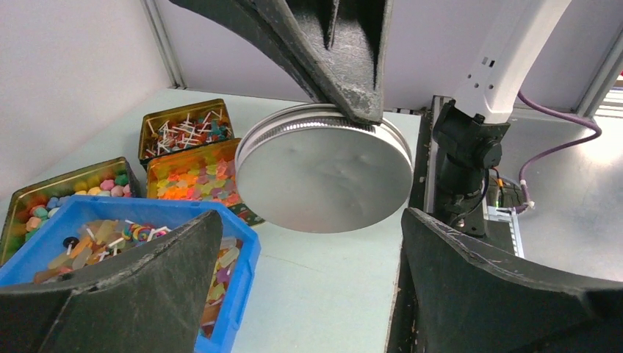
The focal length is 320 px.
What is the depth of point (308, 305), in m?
0.393
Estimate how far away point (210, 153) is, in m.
0.581
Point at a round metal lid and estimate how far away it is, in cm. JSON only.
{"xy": [325, 172], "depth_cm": 13.7}
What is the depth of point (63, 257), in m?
0.370
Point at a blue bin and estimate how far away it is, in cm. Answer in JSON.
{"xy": [85, 209], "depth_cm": 40.2}
